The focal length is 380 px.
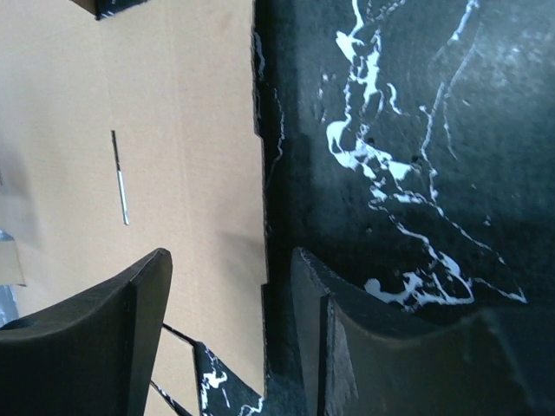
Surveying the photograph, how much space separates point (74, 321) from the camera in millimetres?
71

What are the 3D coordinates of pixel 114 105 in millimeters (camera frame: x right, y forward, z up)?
(-95, 212, 60)

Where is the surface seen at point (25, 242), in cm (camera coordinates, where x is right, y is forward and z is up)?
(-26.8, 37.8, -3.6)

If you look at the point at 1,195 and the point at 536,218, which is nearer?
the point at 536,218

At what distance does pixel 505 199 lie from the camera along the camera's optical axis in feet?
0.346

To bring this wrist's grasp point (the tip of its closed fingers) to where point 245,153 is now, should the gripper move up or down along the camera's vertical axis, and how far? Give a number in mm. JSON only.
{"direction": "up", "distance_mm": 42}

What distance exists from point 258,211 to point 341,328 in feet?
0.302

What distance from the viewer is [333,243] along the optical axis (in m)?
0.143

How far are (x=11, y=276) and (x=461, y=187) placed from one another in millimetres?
478

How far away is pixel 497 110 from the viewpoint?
0.102 m

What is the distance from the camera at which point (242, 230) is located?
17.0 cm

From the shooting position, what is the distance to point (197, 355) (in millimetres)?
219

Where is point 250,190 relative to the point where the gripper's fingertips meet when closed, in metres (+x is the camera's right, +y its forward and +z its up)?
(0.007, 0.014, 0.027)

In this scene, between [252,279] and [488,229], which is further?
[252,279]

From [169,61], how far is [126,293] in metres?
0.123

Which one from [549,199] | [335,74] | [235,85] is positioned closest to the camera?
[549,199]

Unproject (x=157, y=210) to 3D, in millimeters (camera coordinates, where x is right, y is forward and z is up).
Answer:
(-68, 209, -1)

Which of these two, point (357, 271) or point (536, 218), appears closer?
point (536, 218)

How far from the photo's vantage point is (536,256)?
10.4cm

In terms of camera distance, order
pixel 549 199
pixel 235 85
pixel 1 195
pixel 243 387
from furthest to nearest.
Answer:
pixel 1 195
pixel 243 387
pixel 235 85
pixel 549 199

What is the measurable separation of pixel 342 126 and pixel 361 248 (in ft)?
0.142

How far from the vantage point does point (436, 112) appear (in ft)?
0.363

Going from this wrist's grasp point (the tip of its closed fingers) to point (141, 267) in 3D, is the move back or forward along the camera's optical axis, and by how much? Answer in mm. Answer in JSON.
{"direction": "back", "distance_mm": 33}

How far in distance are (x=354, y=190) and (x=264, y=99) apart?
0.050m

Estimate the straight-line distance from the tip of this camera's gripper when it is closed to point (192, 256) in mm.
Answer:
58

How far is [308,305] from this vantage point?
106 millimetres

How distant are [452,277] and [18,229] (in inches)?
16.74
